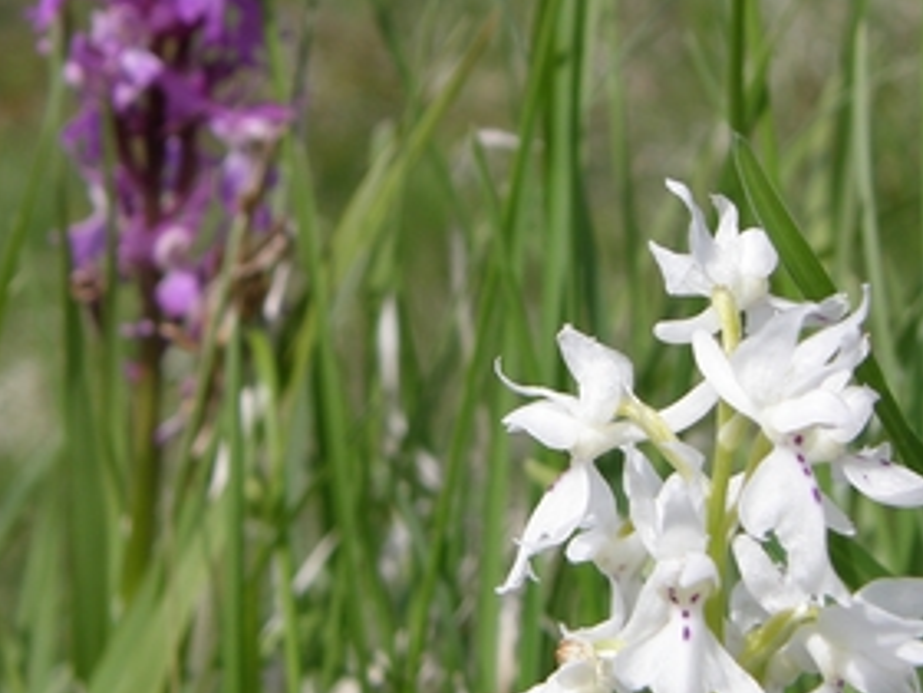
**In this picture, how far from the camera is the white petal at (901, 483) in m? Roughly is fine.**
About 0.24 metres.

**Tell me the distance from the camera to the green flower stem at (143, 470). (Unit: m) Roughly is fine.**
It's roughly 0.43 metres from the lens.

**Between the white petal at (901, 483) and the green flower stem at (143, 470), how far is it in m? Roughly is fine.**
They're about 0.20 metres apart.

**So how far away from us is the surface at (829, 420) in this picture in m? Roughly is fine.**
I'd say 0.24 metres.

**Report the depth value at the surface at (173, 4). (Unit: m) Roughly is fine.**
The surface at (173, 4) sits about 0.44 metres away.

